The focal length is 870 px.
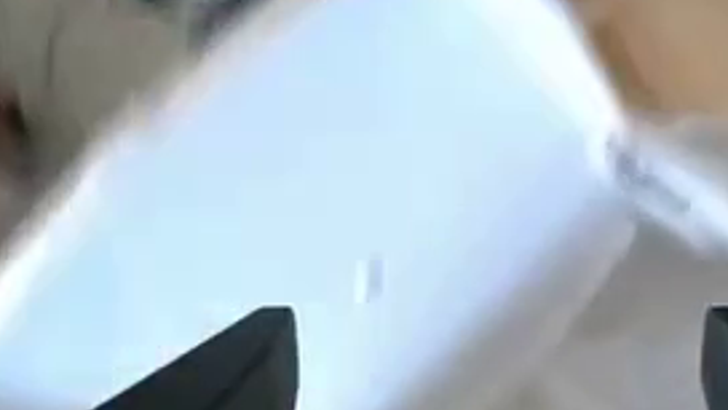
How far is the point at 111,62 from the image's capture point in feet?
9.23

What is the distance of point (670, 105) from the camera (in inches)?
25.18

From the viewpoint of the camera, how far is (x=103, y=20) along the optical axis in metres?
2.98

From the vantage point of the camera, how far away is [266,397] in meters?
0.09

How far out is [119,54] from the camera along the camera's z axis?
110.95 inches

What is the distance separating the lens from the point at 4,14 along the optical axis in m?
3.44
